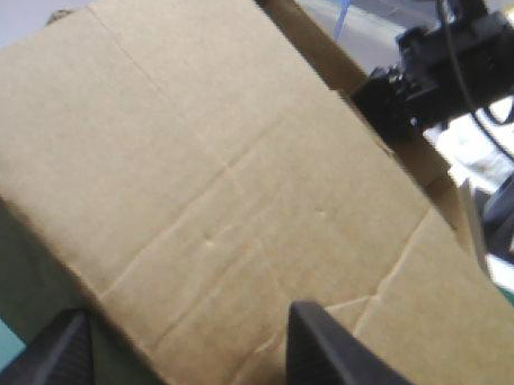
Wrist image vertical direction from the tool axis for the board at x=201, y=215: Up.
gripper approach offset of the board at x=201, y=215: 0.025 meters.
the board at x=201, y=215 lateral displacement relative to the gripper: Right 0.003 meters.
